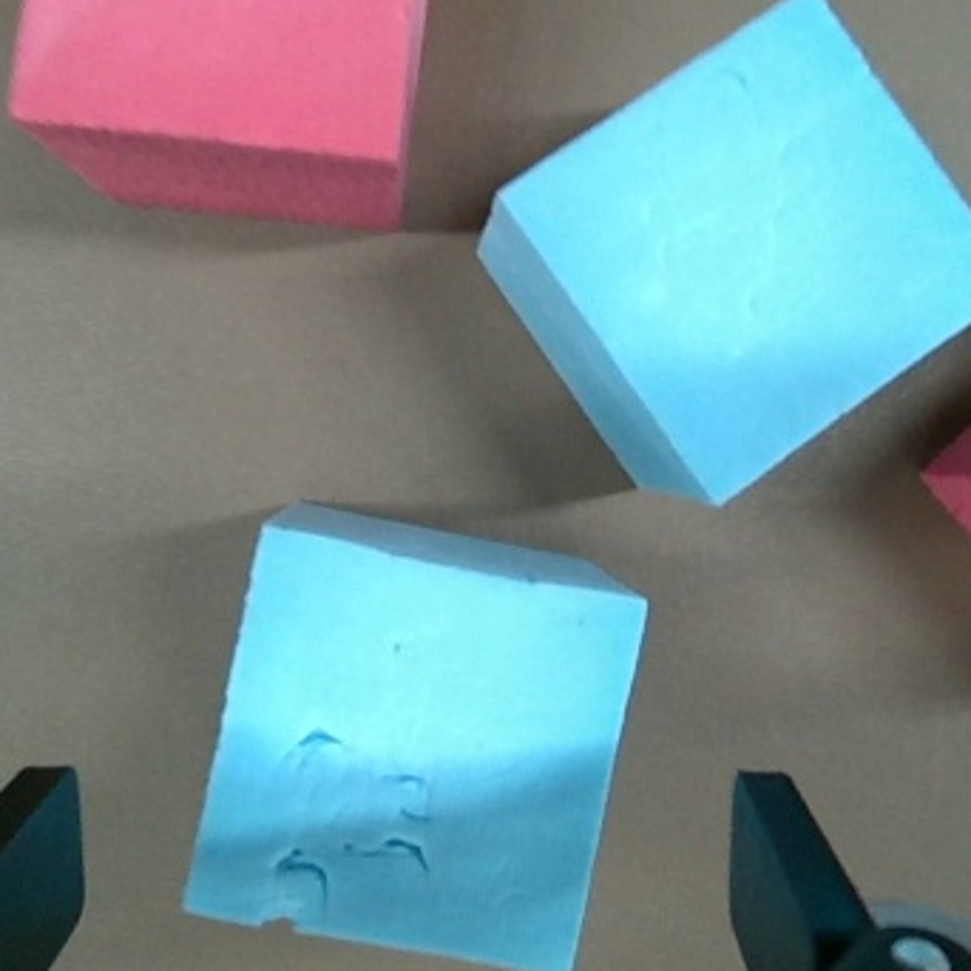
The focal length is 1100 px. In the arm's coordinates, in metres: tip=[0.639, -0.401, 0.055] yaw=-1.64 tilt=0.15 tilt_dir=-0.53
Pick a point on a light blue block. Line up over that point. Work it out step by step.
Light blue block: at (415, 736)
Spot straight below the gripper: (405, 834)
Gap right in the picture ≈ 0.002 m
Gap up in the picture ≈ 0.016 m
Picture right, in the arm's axes = (cos(yaw), sin(yaw)) = (cos(-1.64), sin(-1.64)) = (-0.069, -0.998)
Picture up, in the arm's axes = (-sin(yaw), cos(yaw)) = (0.998, -0.069)
Move = gap right × picture right + gap up × picture up = 0.002 × (-0.069, -0.998) + 0.016 × (0.998, -0.069) = (0.016, -0.003) m
New position = tip + move = (0.639, -0.401) + (0.016, -0.003) = (0.655, -0.404) m
Length of the move = √(0.016² + (-0.003)²) = 0.016 m
Lined up to begin with (within 0.02 m)? 0.016 < 0.02, so yes
